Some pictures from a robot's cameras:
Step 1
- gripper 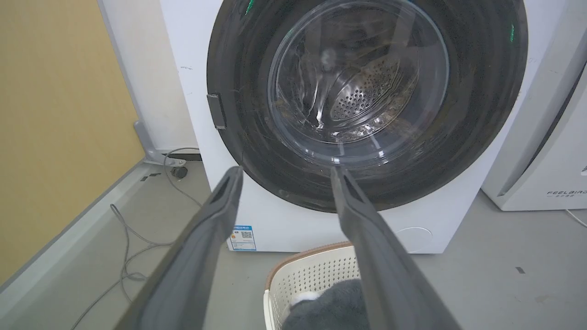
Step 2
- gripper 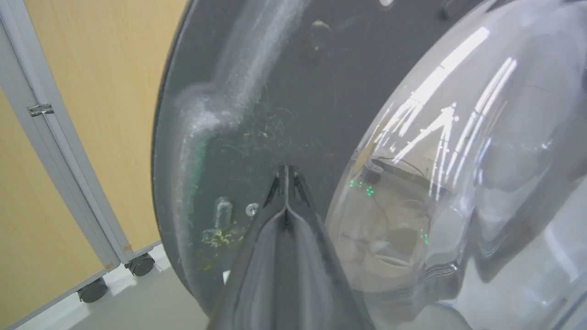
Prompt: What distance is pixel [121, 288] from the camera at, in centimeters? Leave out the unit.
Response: 61.9

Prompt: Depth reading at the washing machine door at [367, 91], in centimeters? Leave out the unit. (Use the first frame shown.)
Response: 42.7

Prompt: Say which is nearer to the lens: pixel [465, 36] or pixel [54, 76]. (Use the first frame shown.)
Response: pixel [465, 36]

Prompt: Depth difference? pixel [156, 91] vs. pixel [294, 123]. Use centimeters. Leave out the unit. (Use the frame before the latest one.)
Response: 48.8

